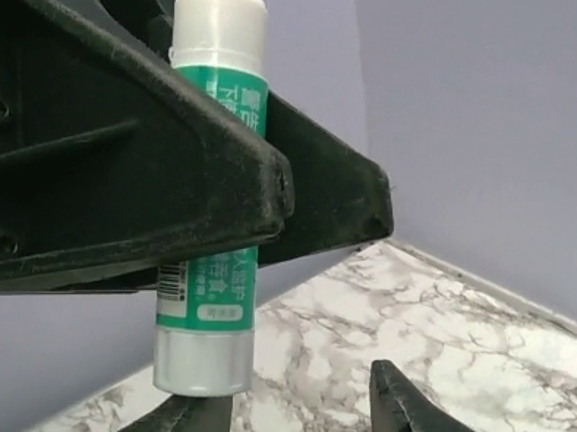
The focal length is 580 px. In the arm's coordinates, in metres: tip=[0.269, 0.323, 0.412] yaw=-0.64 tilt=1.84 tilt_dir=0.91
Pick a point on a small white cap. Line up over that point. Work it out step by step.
Small white cap: at (220, 21)
Going straight down, the gripper lands at: (298, 375)
Error right in the picture ≈ -0.004 m
Error up in the picture ≈ 0.000 m
Picture right, in the arm's axes = (cos(yaw), sin(yaw)) = (cos(-0.64), sin(-0.64)) = (0.802, -0.597)
Picture up, in the arm's axes = (-sin(yaw), cos(yaw)) = (0.597, 0.802)
Move = error right × picture right + error up × picture up = -0.004 × (0.802, -0.597) + 0.000 × (0.597, 0.802) = (-0.003, 0.002) m
New position = tip + move = (0.269, 0.323) + (-0.003, 0.002) = (0.266, 0.325) m
Distance to move = √((-0.003)² + 0.002²) = 0.004 m
Lined up to begin with (within 0.02 m)? 0.004 < 0.02, so yes
